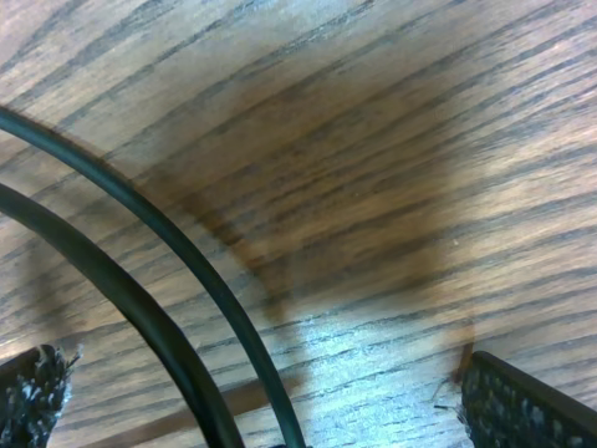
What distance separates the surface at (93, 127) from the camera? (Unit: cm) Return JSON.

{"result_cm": 8.3}

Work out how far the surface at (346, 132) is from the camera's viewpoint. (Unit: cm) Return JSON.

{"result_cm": 8.5}

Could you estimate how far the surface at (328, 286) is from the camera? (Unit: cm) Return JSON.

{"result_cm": 9.5}

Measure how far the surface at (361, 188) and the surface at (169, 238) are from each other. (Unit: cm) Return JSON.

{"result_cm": 4.4}

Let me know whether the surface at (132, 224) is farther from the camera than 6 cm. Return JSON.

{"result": true}

